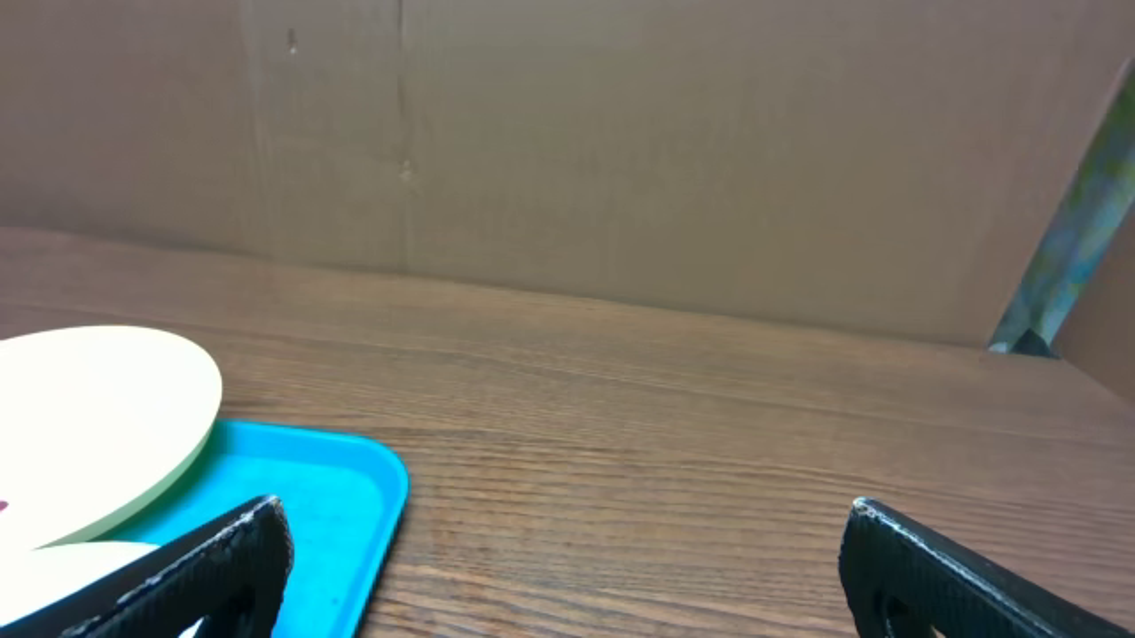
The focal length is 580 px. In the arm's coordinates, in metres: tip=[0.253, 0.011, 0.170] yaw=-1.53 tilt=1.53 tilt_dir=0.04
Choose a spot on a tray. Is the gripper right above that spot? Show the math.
Tray: at (328, 488)
Spot straight below the gripper: below the picture
Gap right in the picture ≈ -0.118 m
Gap up in the picture ≈ 0.185 m
Picture right, in the arm's axes = (cos(yaw), sin(yaw)) = (cos(-1.53), sin(-1.53)) = (0.041, -0.999)
Picture up, in the arm's axes = (-sin(yaw), cos(yaw)) = (0.999, 0.041)
Move = gap right × picture right + gap up × picture up = -0.118 × (0.041, -0.999) + 0.185 × (0.999, 0.041) = (0.180, 0.125) m
Target = tip + move = (0.253, 0.011) + (0.180, 0.125) = (0.433, 0.136) m
Length of the move = √(0.180² + 0.125²) = 0.219 m
Lined up (within 0.02 m)? 0.219 ≥ 0.02, so no
